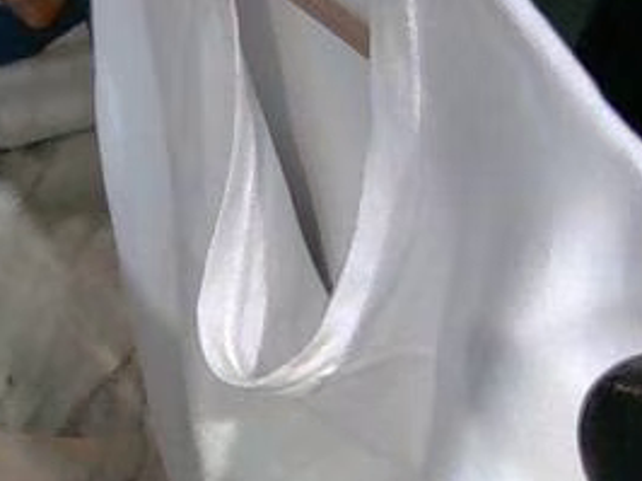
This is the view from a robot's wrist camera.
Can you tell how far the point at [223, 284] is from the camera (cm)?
It's 44.7 cm away.

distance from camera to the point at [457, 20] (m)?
Somewhere near 0.293 m.

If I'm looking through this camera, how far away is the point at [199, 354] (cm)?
That's 47.5 cm.

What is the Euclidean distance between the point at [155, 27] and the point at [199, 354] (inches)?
Roughly 6.0 in.

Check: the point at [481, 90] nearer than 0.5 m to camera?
Yes.

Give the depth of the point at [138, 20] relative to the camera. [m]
Maybe 0.489 m.

